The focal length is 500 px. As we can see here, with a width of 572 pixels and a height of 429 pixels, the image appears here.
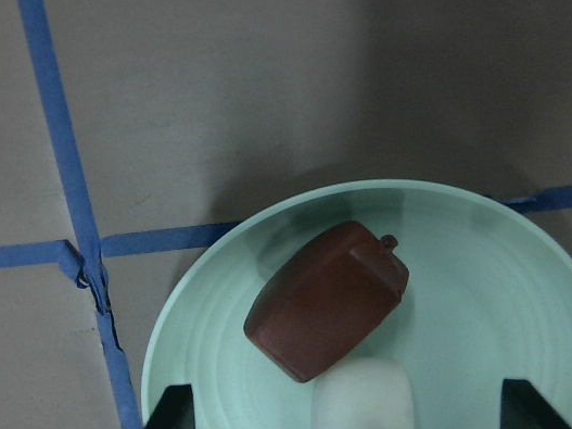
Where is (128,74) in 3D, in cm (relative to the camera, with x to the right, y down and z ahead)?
(-6.3, -5.6, 20.4)

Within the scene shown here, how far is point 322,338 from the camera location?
0.184 metres

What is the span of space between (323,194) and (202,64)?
0.073m

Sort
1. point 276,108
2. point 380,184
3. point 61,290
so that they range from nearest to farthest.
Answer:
point 380,184
point 276,108
point 61,290

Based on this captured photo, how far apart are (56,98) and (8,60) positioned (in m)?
0.023

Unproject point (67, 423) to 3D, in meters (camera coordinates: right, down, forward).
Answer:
(-0.106, 0.102, 0.249)

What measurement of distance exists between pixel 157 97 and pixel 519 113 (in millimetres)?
148

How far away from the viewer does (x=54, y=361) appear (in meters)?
0.240

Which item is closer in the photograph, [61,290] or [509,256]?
[509,256]

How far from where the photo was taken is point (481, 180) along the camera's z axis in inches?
8.34

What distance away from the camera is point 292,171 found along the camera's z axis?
0.213 metres

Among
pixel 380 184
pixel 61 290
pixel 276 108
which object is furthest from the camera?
pixel 61 290

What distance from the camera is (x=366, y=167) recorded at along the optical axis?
0.694ft

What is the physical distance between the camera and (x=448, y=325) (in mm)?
225

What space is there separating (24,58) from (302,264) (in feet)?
0.451

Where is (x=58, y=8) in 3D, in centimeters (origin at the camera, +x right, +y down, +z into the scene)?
(-8.8, -8.0, 19.9)

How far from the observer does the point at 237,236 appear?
0.191 metres

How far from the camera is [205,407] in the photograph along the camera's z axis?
0.233 meters

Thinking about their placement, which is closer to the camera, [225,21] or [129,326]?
[225,21]

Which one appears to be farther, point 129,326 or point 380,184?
point 129,326

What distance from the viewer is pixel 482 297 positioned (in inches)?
8.64

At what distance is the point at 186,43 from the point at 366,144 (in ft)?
0.271

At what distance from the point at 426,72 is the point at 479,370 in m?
0.137
